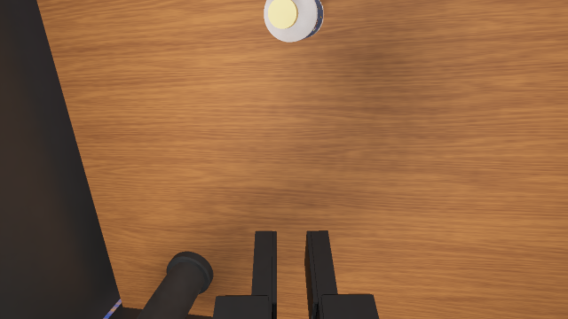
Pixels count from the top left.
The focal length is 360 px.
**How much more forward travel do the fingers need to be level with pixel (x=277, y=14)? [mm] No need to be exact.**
292 mm

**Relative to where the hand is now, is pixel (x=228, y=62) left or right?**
left

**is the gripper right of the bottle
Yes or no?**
no

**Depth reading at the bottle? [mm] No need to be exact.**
365 mm

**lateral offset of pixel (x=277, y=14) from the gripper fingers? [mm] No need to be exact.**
left by 4 mm

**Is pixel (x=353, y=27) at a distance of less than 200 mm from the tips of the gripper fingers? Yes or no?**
no

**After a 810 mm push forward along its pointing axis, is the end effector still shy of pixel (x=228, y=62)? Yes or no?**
no

